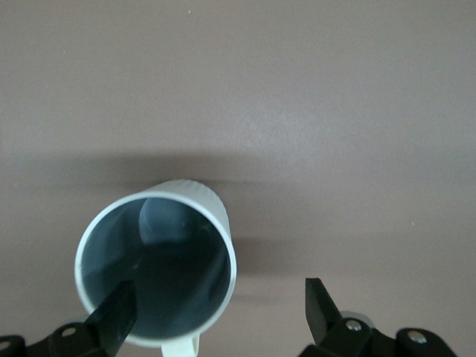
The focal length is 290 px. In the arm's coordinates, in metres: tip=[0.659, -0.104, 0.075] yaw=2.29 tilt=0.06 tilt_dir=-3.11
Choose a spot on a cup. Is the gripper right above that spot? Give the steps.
Cup: pixel (162, 238)
Spot straight below the gripper: (220, 284)
Gap right in the picture ≈ -0.050 m
Gap up in the picture ≈ 0.007 m
Picture right, in the arm's axes = (cos(yaw), sin(yaw)) = (cos(2.29), sin(2.29)) = (-0.659, 0.752)
Picture up, in the arm's axes = (-sin(yaw), cos(yaw)) = (-0.752, -0.659)
Move = gap right × picture right + gap up × picture up = -0.050 × (-0.659, 0.752) + 0.007 × (-0.752, -0.659) = (0.028, -0.042) m
Goal = tip + move = (0.659, -0.104) + (0.028, -0.042) = (0.687, -0.146) m
Length of the move = √(0.028² + (-0.042)²) = 0.050 m
Lined up (within 0.02 m)? 0.050 ≥ 0.02, so no
